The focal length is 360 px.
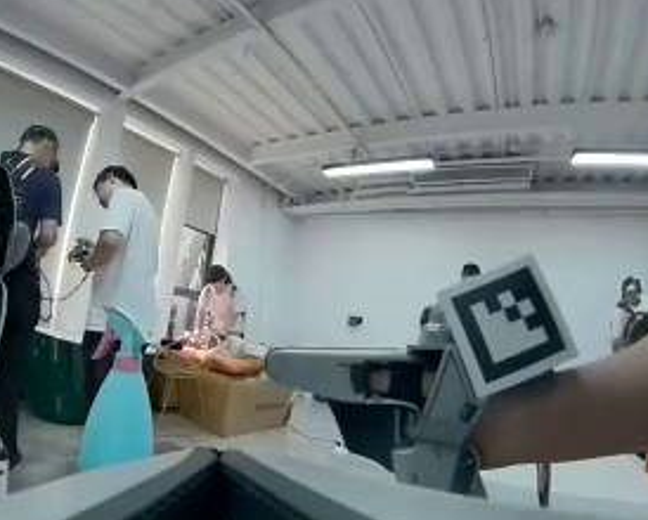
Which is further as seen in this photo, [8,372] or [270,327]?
[270,327]

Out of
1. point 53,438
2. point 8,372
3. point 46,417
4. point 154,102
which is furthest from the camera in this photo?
point 154,102

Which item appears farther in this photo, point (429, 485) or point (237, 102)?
point (237, 102)

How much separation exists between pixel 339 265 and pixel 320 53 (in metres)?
2.995

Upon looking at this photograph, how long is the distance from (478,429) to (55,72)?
11.741 feet

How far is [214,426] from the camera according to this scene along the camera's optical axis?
8.226 ft

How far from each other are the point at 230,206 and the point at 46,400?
321.5 cm

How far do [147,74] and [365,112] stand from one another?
2097 mm

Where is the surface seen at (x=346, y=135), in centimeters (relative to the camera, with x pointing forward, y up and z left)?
(389.5, 135.0, -27.8)

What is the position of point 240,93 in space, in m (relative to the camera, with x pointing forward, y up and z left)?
(3.301, 1.669, 0.762)

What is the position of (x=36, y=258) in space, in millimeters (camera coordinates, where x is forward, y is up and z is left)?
(1280, 17, 1297)

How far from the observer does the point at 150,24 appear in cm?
225.2

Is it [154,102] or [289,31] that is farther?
[154,102]

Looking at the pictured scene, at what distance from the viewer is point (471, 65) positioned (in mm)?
2720

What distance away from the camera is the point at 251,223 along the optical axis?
488.2cm

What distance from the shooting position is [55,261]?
8.133 feet

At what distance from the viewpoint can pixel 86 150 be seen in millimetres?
2704

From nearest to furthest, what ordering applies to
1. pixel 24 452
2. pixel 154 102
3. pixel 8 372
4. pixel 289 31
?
1. pixel 8 372
2. pixel 24 452
3. pixel 289 31
4. pixel 154 102

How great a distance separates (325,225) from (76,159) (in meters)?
3.500

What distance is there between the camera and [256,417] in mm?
2746

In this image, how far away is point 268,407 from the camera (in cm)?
286.4

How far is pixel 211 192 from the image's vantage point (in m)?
4.374

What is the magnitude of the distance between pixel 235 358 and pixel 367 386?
2705 mm
